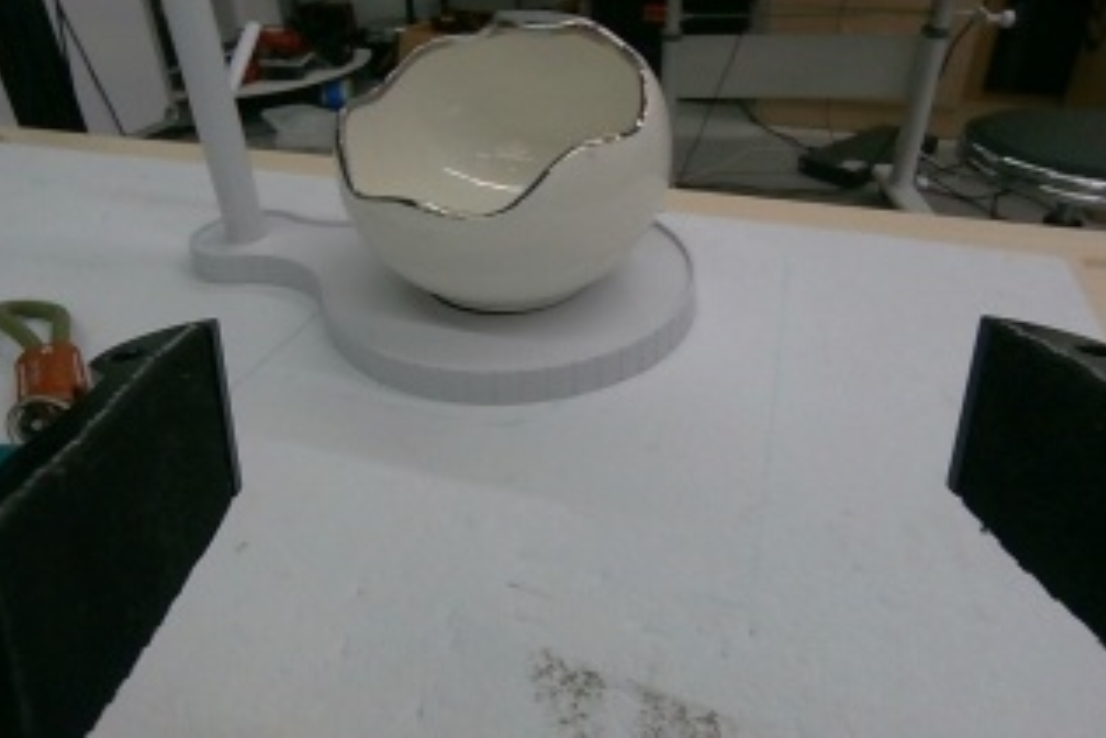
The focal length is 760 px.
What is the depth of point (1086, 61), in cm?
194.1
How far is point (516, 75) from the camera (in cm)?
33.6
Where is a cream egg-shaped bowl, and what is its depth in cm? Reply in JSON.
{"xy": [505, 162], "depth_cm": 35.8}
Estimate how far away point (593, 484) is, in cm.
24.7
